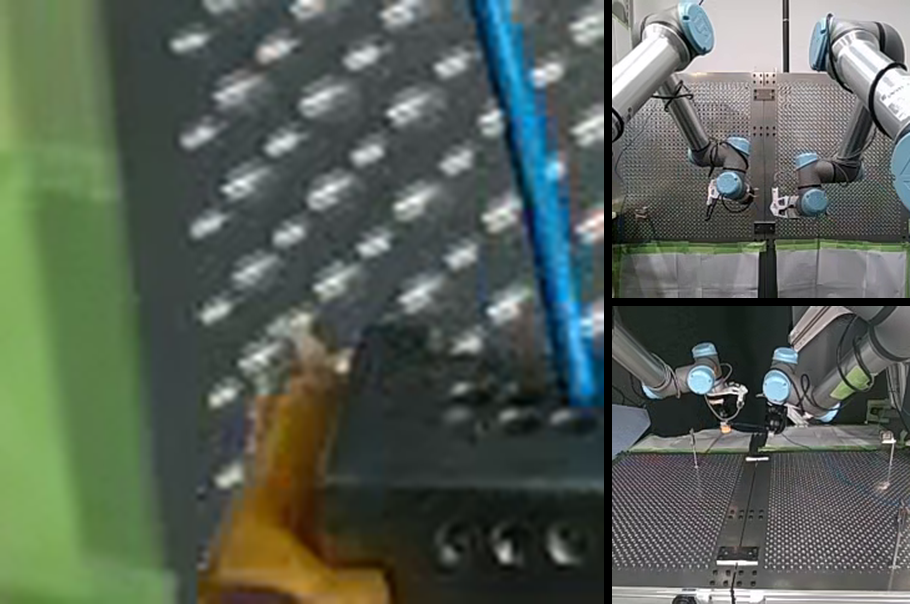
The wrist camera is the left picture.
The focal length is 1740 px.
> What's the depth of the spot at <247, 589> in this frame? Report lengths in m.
0.118 m
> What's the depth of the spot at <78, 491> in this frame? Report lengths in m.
0.426 m
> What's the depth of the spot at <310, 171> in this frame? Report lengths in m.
0.363 m
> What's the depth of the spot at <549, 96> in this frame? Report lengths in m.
0.331 m
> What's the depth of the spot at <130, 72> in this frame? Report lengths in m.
0.377 m
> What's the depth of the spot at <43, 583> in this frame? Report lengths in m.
0.442 m
